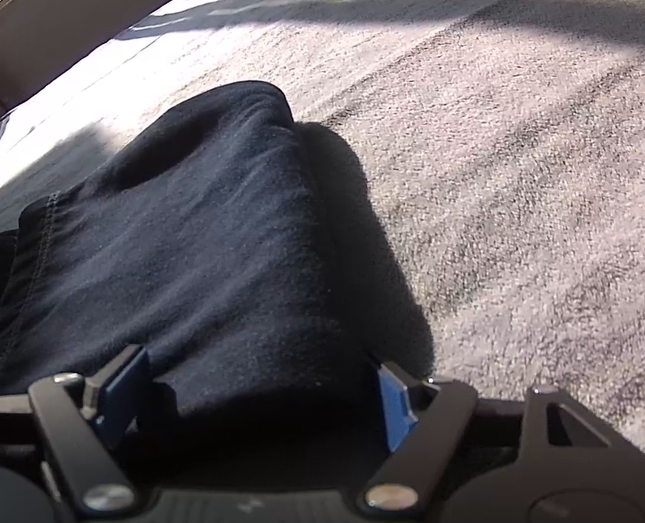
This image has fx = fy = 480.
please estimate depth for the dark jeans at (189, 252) about 20.3 cm
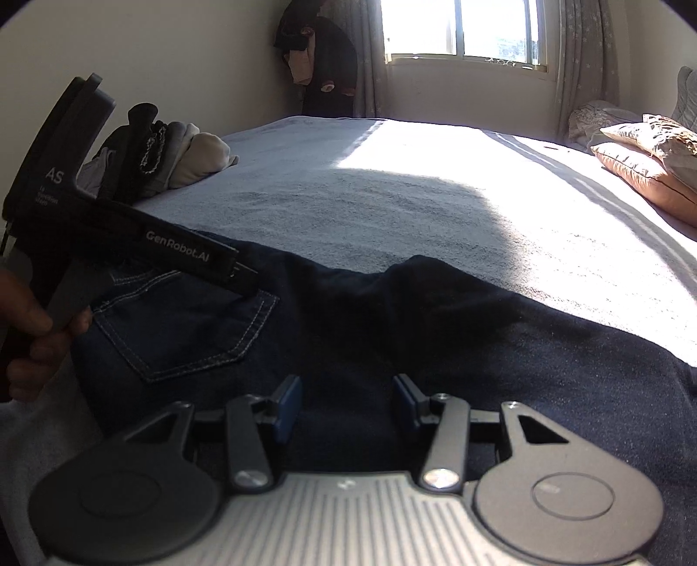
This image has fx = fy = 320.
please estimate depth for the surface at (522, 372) about 14.2 cm
